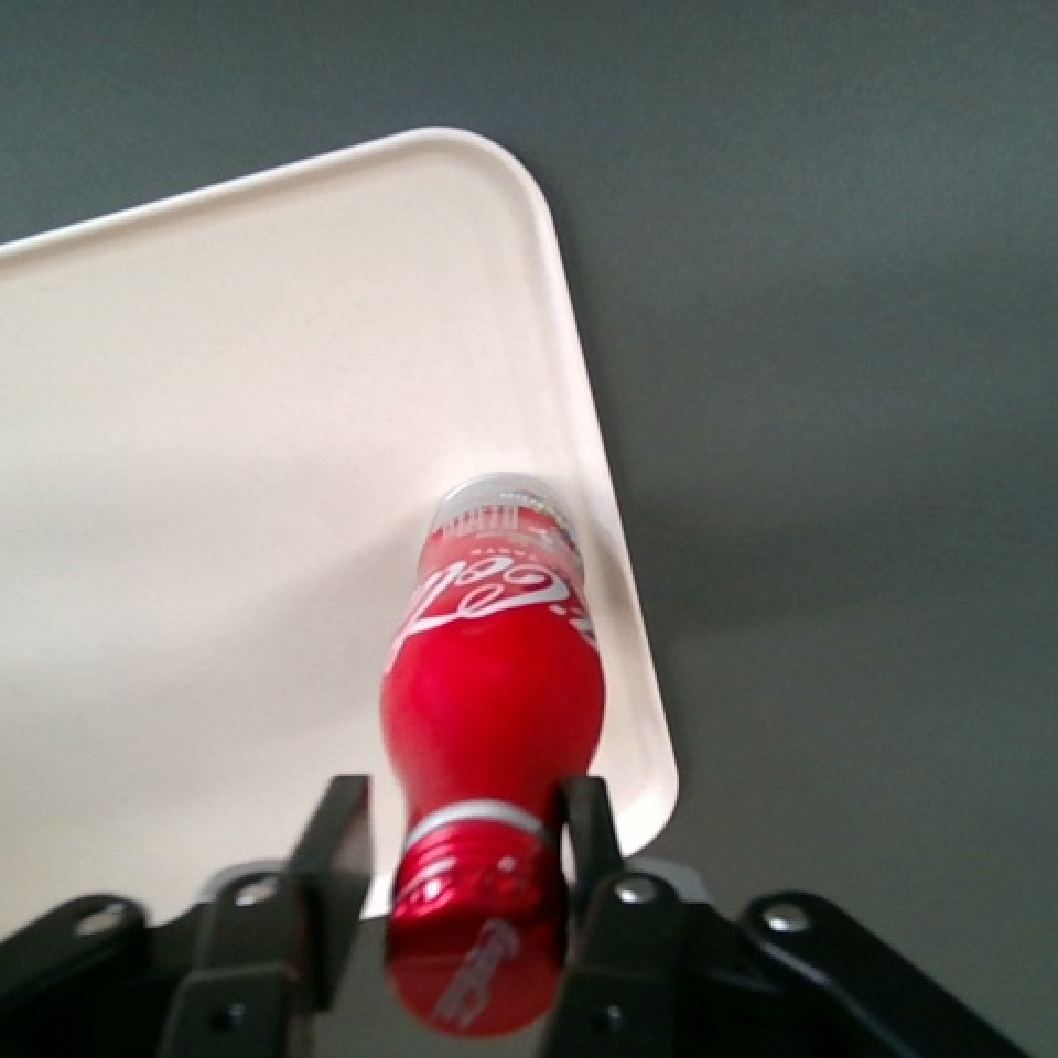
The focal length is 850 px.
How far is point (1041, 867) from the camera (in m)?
0.346
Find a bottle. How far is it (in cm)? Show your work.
Pixel: (490, 688)
Edge pixels: (389, 754), (591, 754)
Size in pixels = 591 − 389 = 202 px
Actual size ≈ 3.8 cm
Depth = focal length × actual size / size in pixels = 850 × 3.8 / 202 = 16.0 cm
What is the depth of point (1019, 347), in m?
0.287
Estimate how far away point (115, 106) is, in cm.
25.7
